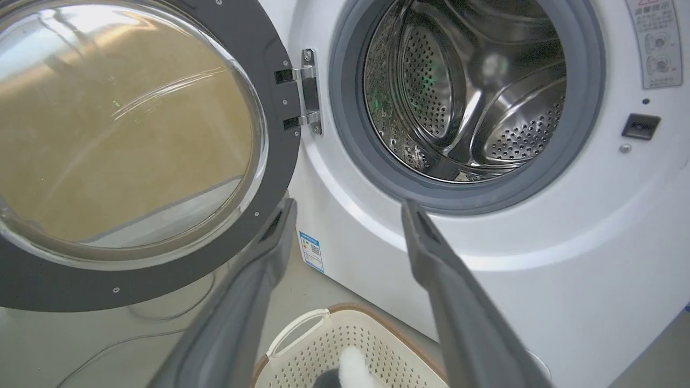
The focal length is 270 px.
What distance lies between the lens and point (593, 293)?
29.6 cm

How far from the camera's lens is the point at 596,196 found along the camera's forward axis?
27.0 cm

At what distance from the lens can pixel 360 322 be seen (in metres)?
0.46

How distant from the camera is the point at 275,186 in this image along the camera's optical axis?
46.6cm

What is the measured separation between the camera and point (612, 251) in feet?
0.87

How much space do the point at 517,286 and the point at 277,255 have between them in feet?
1.25

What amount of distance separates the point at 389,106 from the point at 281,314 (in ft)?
1.98

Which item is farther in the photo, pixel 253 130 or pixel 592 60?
pixel 253 130

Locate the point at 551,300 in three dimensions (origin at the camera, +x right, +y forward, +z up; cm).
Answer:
(26.3, 33.1, -13.9)

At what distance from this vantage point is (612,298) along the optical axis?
284mm

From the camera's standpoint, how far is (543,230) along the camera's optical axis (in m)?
0.32

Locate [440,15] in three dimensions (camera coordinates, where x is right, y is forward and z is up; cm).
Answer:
(22.3, 60.9, 41.1)

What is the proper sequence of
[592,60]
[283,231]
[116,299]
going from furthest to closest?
[116,299], [592,60], [283,231]

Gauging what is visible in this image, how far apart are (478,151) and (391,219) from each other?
0.38 meters

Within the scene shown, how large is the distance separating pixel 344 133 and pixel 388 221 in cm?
17.3

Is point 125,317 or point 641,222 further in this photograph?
point 125,317

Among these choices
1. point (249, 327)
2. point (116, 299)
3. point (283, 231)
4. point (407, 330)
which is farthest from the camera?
point (407, 330)

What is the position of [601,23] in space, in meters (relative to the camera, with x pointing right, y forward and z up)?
(0.220, 0.215, 0.145)

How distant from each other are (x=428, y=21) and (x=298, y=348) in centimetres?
75.1

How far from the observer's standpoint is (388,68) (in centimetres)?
71.2

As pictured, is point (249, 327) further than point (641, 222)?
No

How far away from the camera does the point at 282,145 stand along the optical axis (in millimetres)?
453

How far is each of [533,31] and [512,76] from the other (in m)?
0.09
